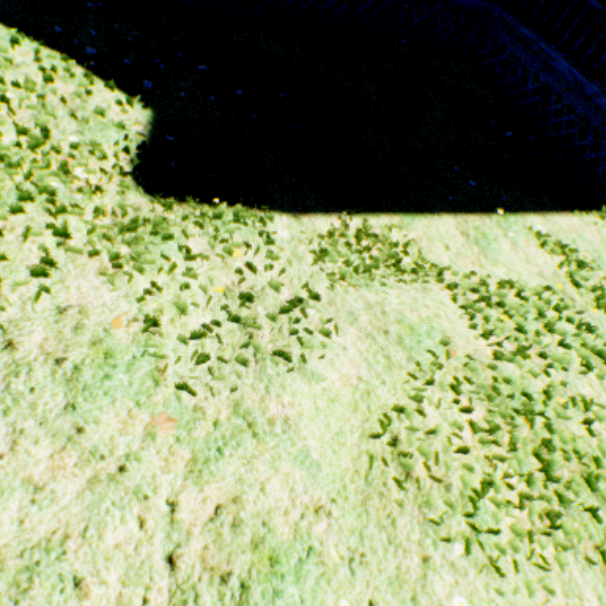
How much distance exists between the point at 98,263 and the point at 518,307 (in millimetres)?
3865

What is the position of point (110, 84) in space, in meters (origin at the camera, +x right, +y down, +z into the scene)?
(-1.91, -2.13, 4.98)

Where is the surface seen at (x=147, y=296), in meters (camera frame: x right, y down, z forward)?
(-1.08, -0.03, 3.38)

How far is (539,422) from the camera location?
4036 mm

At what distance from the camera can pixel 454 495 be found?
3284mm

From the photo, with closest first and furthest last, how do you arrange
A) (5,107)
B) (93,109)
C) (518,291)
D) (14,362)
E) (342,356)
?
(14,362)
(342,356)
(5,107)
(93,109)
(518,291)

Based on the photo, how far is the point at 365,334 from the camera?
4109 millimetres

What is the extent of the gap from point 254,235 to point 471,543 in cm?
287

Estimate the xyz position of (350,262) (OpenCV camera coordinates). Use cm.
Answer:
(42, -36, 482)

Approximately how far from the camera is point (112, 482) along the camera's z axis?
2.50 m

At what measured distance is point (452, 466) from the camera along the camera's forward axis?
342 cm

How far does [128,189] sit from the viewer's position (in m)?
4.09

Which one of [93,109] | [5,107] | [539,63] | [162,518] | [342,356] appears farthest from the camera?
[539,63]

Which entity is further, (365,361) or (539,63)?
(539,63)

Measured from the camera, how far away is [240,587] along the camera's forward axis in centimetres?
242

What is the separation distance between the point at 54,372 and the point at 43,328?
12.7 inches

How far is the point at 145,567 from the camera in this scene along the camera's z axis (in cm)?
230

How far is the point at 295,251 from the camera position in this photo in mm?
4618

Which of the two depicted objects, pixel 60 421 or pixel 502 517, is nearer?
pixel 60 421

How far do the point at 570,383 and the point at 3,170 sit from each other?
4.90 metres

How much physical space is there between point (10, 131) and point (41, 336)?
6.57 feet

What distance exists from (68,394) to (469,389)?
114 inches

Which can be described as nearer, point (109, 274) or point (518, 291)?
point (109, 274)
